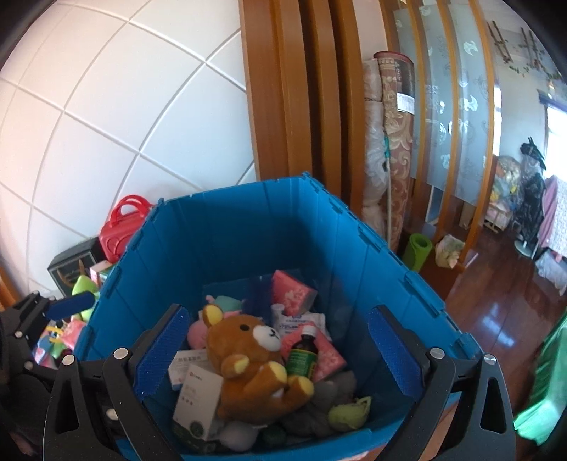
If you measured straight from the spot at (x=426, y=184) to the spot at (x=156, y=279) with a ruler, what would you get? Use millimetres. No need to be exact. about 1369 mm
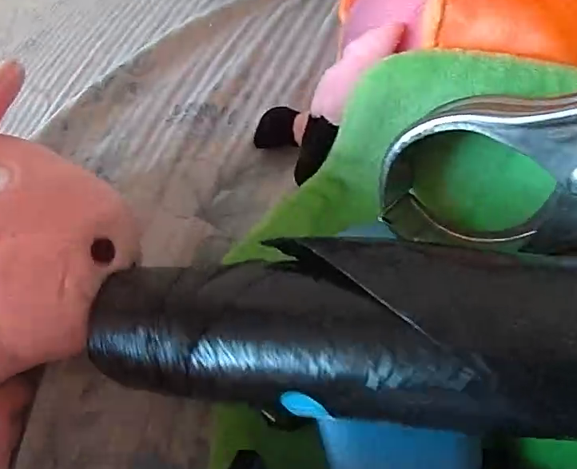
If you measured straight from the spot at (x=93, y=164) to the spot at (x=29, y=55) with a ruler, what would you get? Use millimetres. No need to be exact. about 157 mm
